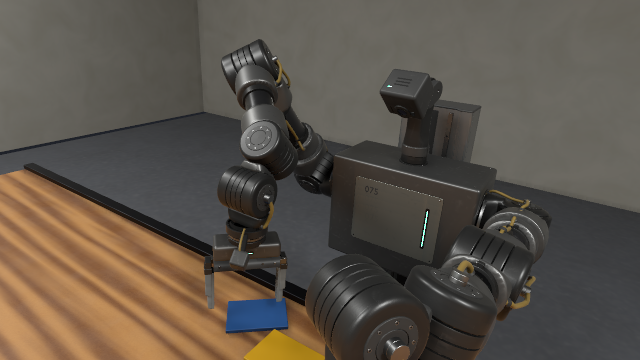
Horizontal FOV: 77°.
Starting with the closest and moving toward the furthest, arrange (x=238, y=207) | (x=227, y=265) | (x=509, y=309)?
1. (x=509, y=309)
2. (x=238, y=207)
3. (x=227, y=265)

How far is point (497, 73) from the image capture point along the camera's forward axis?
11.883ft

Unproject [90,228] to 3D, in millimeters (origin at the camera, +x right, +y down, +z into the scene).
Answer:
(-578, 122, 1011)

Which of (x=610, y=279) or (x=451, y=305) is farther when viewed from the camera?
(x=610, y=279)

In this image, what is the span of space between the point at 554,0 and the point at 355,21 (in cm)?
182.2

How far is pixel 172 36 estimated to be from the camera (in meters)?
5.18

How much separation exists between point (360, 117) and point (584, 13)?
7.229ft

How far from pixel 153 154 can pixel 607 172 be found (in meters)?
4.17

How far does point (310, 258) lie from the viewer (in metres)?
2.46

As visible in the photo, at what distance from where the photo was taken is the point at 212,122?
5365mm

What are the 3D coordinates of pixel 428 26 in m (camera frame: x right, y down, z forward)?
(1.035, -1.465, 3.833)

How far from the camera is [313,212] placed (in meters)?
3.04

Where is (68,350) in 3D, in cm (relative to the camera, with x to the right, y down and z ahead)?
(-40.8, 27.7, 65.2)

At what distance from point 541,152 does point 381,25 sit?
195.9 centimetres

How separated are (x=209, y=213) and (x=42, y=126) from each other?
2.54 metres

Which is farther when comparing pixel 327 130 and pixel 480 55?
pixel 327 130

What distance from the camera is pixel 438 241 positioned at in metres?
0.90

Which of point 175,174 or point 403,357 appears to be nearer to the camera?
point 403,357

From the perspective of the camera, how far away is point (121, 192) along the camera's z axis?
320.1 cm

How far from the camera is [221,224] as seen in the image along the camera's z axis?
9.188ft

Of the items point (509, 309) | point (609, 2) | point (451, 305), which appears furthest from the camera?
point (609, 2)

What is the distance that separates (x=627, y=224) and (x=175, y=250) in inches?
137.86

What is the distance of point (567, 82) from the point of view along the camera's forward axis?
335.1 cm
